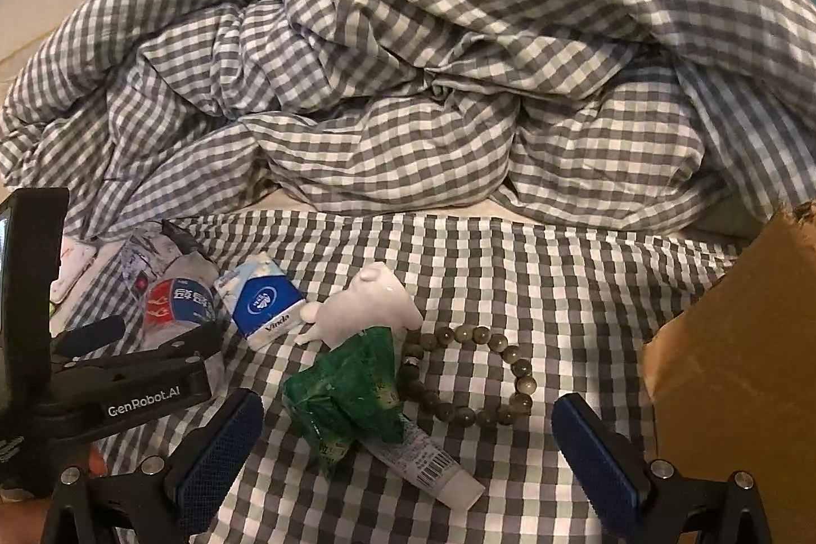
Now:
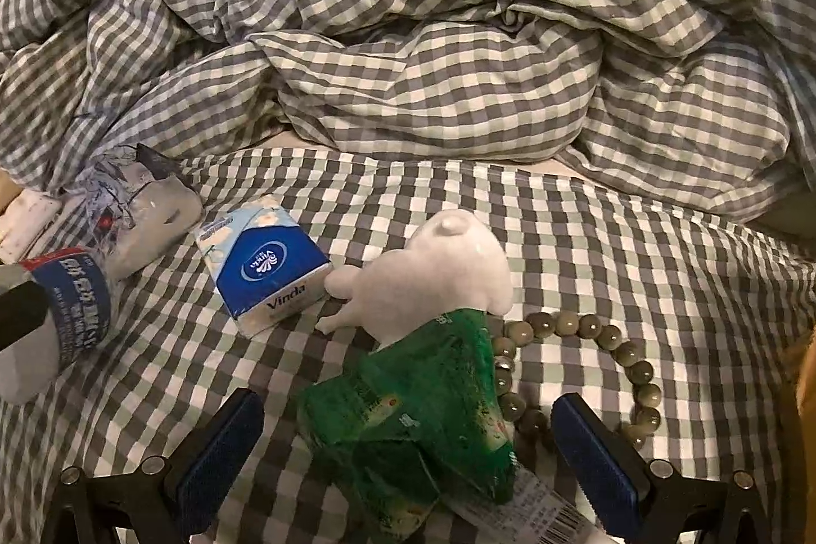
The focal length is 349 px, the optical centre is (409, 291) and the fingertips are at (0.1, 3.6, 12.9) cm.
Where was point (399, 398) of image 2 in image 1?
[330, 377]
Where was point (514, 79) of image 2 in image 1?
[441, 143]
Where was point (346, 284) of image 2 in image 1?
[313, 314]
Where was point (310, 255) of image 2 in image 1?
[291, 295]
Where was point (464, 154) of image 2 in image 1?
[407, 207]
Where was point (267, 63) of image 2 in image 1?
[257, 143]
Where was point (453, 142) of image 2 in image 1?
[396, 200]
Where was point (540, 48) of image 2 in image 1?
[460, 114]
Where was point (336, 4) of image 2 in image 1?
[303, 92]
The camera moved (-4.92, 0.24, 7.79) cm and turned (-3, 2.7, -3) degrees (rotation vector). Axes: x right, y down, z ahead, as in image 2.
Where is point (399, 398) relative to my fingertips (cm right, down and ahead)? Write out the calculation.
Same point in image 1: (330, 377)
Lens distortion: small
Corrected for the turn = (330, 377) rotated by (3, -2.7, 3) degrees = (310, 354)
Shift in x = 310 - 399 = -89 px
Pixels from centre = 310 - 409 = -99 px
Depth = (focal length * move right - pixels from centre * move ahead) / shift = (349 * (-4.92) - (-99) * 7.79) / (-89) = (-1717.08 - (-771.21)) / (-89) = -945.87 / (-89) = 10.6 cm
Right of the camera = (x - centre x) * depth / focal length = (399 - 409) * 10.6 / 349 = -0.3 cm
Down from the camera = (y - centre y) * depth / focal length = (398 - 291) * 10.6 / 349 = 3.2 cm
From the fingertips = (right, down, depth) - fingertips = (-0.3, 3.2, 10.6) - (0.1, 3.6, 12.9) = (-0.4, -0.4, -2.3) cm
Would closing now pinch that exact spot? yes
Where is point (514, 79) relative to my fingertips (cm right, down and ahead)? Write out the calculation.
Same point in image 1: (441, 143)
Lens distortion: too large to triangulate
Depth ≈ 19.2 cm
Right of the camera ≈ 7.0 cm
Down from the camera ≈ -14.1 cm
From the fingertips = (right, down, depth) - fingertips = (7.0, -14.1, 19.2) - (0.1, 3.6, 12.9) = (6.9, -17.7, 6.3) cm
Would closing now pinch that exact spot? no
